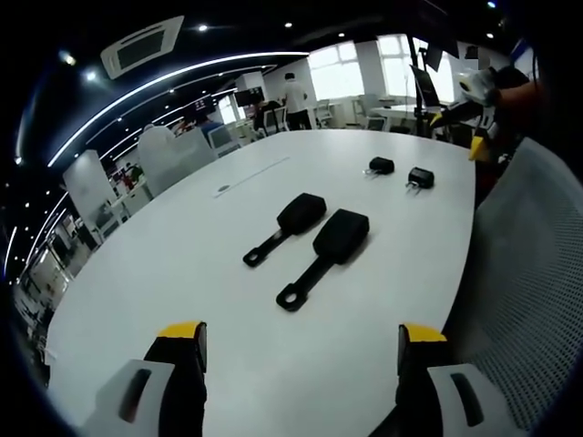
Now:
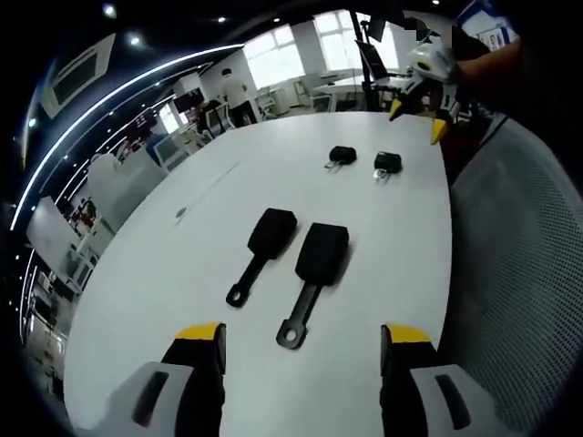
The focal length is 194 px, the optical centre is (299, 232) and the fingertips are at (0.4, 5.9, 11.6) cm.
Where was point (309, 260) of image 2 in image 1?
[327, 238]
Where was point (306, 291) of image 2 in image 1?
[317, 264]
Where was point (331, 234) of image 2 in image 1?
[353, 220]
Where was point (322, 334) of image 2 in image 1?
[324, 303]
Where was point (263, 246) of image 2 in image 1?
[290, 222]
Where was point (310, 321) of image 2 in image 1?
[313, 290]
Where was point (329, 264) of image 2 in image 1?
[345, 242]
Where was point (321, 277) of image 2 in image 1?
[334, 254]
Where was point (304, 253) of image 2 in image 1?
[324, 231]
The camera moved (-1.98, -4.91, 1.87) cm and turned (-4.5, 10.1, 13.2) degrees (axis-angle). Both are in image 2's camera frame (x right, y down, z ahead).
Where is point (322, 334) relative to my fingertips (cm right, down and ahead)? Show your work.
Match in image 1: (324, 303)
Lens distortion: too large to triangulate
Estimated depth ≈ 18.4 cm
Right of the camera ≈ 2.4 cm
Down from the camera ≈ 10.8 cm
Offset = (right, down, depth) - fingertips = (2.4, 10.8, 18.4) - (0.4, 5.9, 11.6) = (2.0, 4.9, 6.8) cm
Would the fingertips close on that exact spot? no
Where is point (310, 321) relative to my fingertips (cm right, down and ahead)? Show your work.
Match in image 1: (313, 290)
Lens distortion: too large to triangulate
Estimated depth ≈ 19.6 cm
Right of the camera ≈ 1.1 cm
Down from the camera ≈ 9.8 cm
Offset = (right, down, depth) - fingertips = (1.1, 9.8, 19.6) - (0.4, 5.9, 11.6) = (0.7, 3.9, 8.0) cm
Would the fingertips close on that exact spot? no
